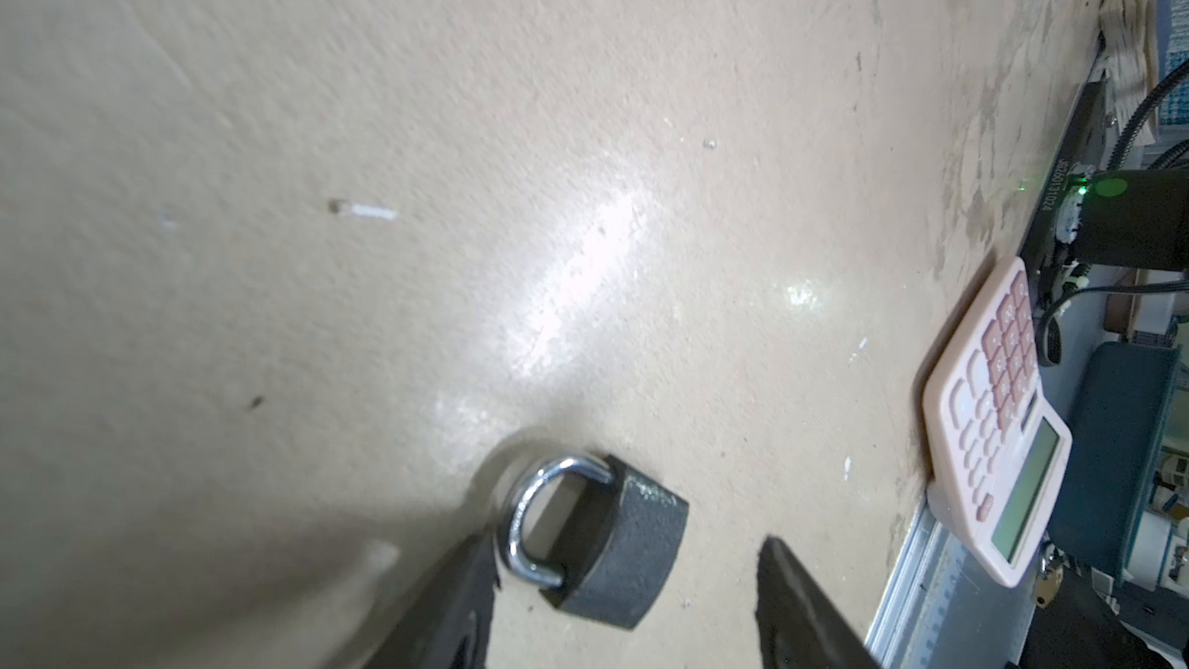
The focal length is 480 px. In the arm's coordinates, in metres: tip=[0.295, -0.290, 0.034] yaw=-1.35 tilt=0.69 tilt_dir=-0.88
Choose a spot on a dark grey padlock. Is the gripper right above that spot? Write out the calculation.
Dark grey padlock: at (621, 548)
Spot straight below the gripper: (581, 525)
Offset right in the picture ≈ 0.008 m
Offset up in the picture ≈ -0.006 m
Picture right, in the arm's axes = (cos(yaw), sin(yaw)) = (cos(-1.35), sin(-1.35)) = (0.219, -0.976)
Picture up, in the arm's axes = (-sin(yaw), cos(yaw)) = (0.976, 0.219)
Move = offset right * picture right + offset up * picture up = 0.008 * (0.219, -0.976) + (-0.006) * (0.976, 0.219) = (-0.004, -0.009) m
New position = tip + move = (0.295, -0.290) + (-0.004, -0.009) = (0.291, -0.299) m
Distance to move = sqrt((-0.004)^2 + (-0.009)^2) = 0.010 m
Lined up (within 0.02 m)? 0.010 < 0.02, so yes
